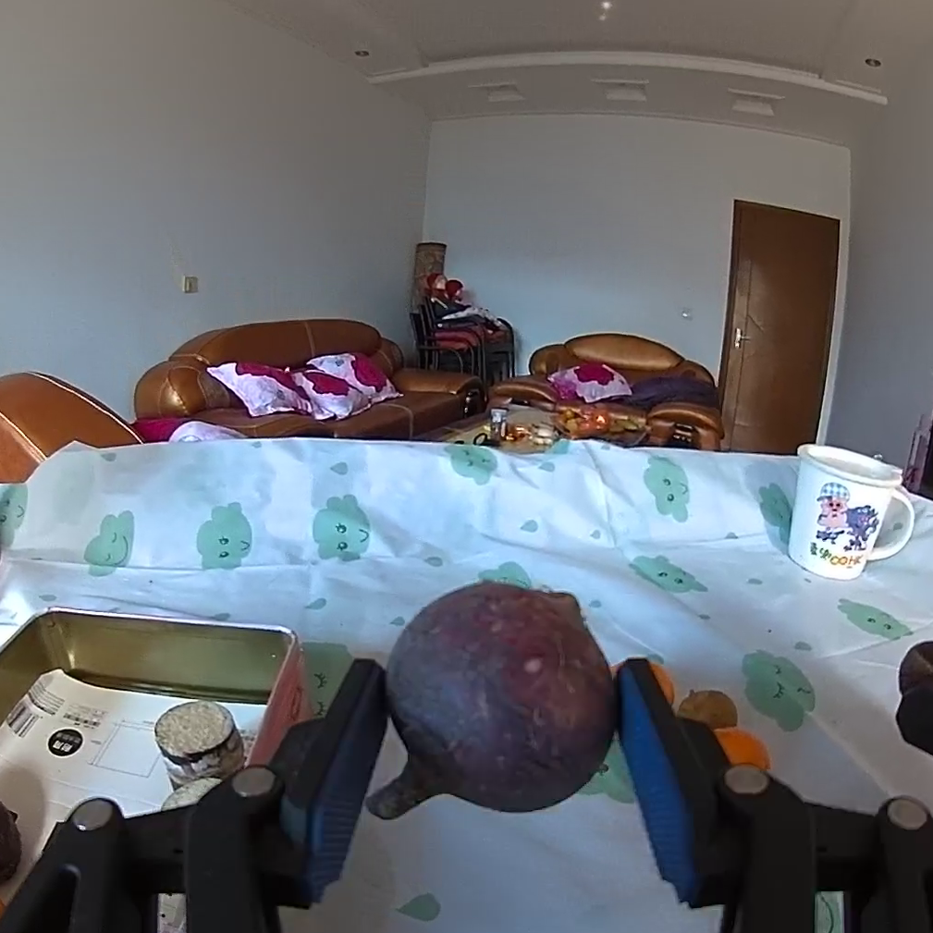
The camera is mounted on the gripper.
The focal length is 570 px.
### Teleop here, how wide is the dark fruit @ (503,704) so I can set the jaws? Round it.
approx. 2 in

### What's the depth of the dark fruit @ (503,704) in this frame? Round it.
approx. 4 in

